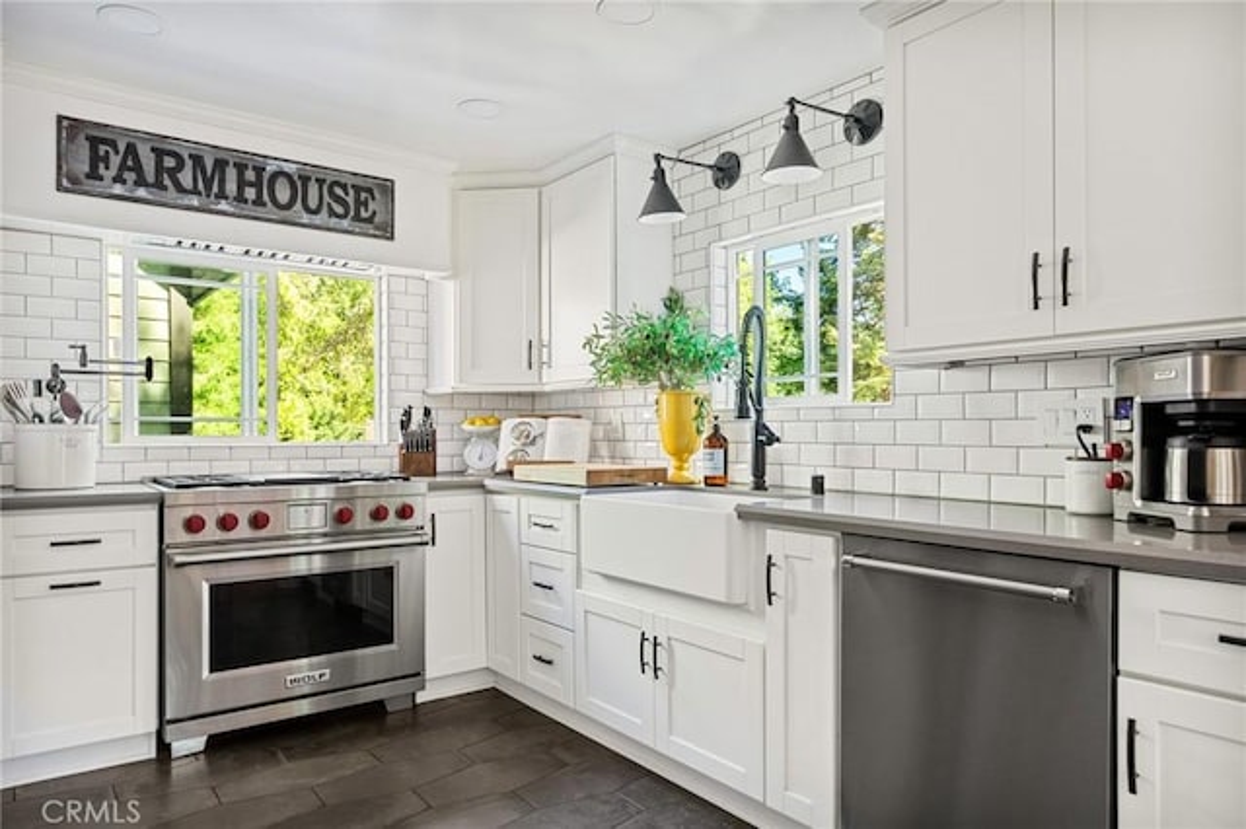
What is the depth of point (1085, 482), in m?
2.031
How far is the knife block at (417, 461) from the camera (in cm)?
376.6
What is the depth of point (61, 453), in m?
2.824
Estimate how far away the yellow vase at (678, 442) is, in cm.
316.4
